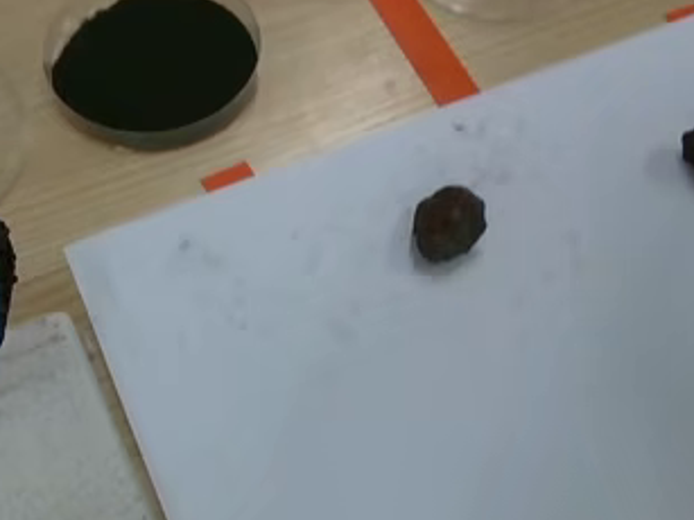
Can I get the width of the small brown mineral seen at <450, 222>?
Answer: 25 mm
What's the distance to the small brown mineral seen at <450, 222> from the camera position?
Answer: 316 mm
